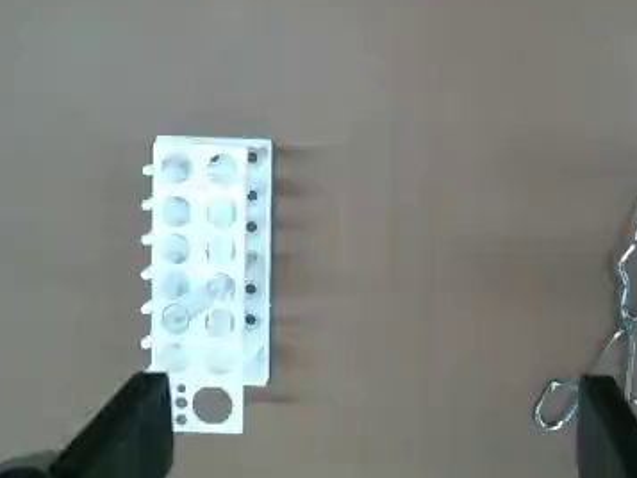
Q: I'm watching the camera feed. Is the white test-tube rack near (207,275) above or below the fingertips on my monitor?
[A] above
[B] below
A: [A] above
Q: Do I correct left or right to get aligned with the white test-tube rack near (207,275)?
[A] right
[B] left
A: [B] left
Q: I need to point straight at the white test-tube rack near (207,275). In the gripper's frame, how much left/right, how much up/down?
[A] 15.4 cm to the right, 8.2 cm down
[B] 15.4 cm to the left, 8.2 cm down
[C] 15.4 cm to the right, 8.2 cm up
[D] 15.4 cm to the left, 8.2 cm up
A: [B] 15.4 cm to the left, 8.2 cm down
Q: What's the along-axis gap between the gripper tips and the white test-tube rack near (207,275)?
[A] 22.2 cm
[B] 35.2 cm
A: [B] 35.2 cm
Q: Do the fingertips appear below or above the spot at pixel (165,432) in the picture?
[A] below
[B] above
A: [B] above
